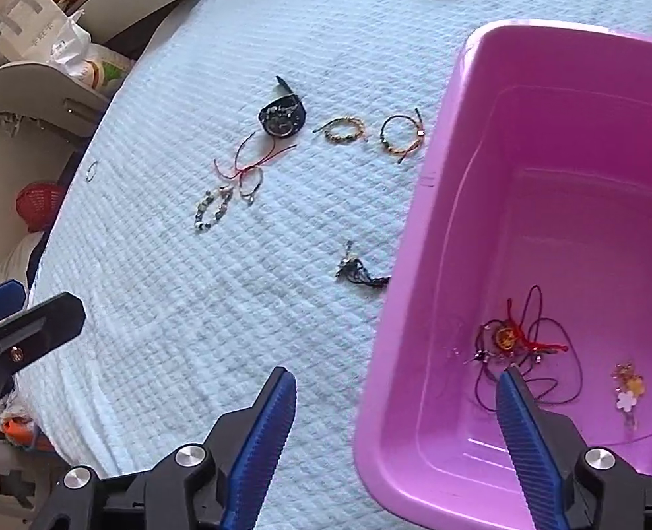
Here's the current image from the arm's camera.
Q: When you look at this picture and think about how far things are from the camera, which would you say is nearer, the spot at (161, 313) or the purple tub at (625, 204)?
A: purple tub at (625, 204)
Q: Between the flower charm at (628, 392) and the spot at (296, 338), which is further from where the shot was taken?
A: spot at (296, 338)
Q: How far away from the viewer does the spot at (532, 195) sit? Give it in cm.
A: 38.7
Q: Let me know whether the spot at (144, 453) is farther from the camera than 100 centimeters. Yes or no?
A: No.
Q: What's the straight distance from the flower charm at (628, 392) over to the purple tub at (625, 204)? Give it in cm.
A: 19.7
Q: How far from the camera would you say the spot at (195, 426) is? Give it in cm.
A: 47.3
